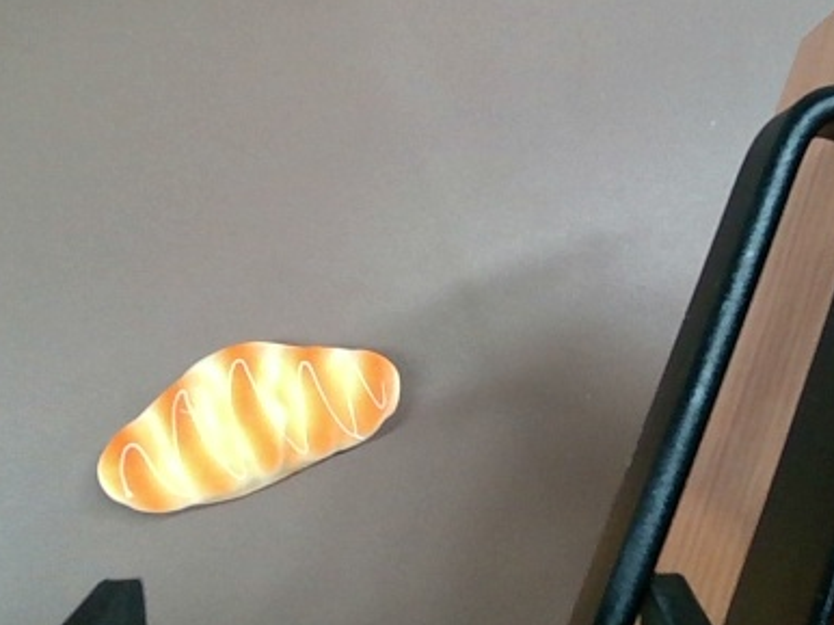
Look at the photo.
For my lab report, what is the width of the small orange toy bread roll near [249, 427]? 62 mm
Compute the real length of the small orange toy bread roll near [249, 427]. 130 mm
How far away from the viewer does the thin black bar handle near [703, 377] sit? 143 mm
